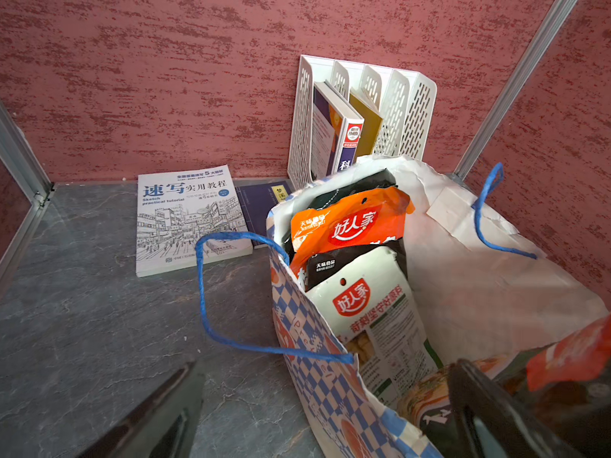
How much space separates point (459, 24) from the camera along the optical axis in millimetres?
584

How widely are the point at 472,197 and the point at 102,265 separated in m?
0.56

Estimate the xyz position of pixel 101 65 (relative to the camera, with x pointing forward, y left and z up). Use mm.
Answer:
(481, 356, 269)

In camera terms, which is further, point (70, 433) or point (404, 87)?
point (404, 87)

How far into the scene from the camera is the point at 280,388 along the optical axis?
0.37m

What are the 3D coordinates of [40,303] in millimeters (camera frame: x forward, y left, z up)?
(404, 378, -101)

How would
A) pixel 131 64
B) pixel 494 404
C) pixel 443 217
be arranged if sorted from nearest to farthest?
pixel 494 404, pixel 443 217, pixel 131 64

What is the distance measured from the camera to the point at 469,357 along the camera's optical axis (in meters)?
0.31

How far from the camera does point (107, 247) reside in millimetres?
482

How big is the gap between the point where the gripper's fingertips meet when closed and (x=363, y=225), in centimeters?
23.9

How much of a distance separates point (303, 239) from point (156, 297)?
311 mm

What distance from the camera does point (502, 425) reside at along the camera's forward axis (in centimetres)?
6.4

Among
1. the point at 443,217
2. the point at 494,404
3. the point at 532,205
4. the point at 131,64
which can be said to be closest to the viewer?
the point at 494,404

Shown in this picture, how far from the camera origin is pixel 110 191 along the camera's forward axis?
0.57 metres

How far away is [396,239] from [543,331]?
0.18m

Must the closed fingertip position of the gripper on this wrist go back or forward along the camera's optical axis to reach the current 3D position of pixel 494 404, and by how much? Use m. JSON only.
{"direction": "back", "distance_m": 0.028}

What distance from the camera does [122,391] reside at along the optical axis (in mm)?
344

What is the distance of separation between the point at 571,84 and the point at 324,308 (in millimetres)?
858

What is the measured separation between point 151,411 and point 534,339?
0.32 metres

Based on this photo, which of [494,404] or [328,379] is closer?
[494,404]

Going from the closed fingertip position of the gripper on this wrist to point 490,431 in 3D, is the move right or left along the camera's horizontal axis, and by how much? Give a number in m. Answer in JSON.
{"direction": "right", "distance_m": 0.045}

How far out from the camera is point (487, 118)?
0.80 m

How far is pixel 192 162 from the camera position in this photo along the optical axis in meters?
0.65

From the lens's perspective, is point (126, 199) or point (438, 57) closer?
point (126, 199)

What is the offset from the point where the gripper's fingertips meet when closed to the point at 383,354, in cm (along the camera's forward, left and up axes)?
(21.5, -8.9, -9.5)

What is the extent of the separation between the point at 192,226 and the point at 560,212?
3.075ft

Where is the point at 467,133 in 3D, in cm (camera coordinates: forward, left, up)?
(83.0, -55.2, 30.7)
